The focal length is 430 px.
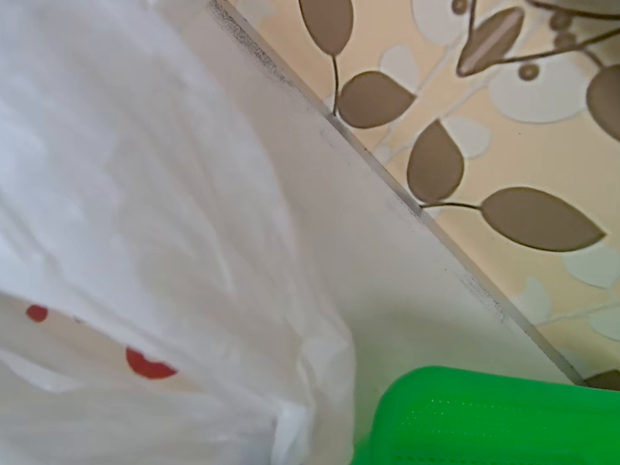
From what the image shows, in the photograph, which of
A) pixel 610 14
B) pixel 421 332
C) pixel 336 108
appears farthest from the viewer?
pixel 336 108

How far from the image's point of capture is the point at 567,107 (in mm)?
423

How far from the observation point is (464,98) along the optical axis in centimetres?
45.9

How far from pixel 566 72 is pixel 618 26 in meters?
0.046

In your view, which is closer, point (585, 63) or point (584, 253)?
point (585, 63)

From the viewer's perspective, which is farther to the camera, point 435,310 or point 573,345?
point 573,345

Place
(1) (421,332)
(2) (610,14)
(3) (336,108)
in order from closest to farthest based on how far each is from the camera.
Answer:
(2) (610,14), (1) (421,332), (3) (336,108)

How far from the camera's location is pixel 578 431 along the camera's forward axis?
0.446m

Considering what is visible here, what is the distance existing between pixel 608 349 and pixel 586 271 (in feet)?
0.368

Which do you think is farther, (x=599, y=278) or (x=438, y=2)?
(x=599, y=278)

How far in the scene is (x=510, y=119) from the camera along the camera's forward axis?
1.479 feet

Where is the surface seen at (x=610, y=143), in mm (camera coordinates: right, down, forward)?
(274, -77, 427)

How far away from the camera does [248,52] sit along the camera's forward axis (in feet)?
1.714

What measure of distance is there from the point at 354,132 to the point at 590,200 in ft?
0.831

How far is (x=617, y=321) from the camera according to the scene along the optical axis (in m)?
0.534

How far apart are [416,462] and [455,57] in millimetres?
356

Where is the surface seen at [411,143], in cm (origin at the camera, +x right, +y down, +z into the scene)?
(11.6, -9.8, 51.6)

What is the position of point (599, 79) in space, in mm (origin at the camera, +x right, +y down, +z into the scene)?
(249, -125, 400)

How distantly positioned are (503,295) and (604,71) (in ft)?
0.843

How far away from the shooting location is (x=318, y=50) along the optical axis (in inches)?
19.65

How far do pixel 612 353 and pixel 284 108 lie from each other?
1.573 ft

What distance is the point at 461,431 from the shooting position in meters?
0.399

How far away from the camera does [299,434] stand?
0.316ft
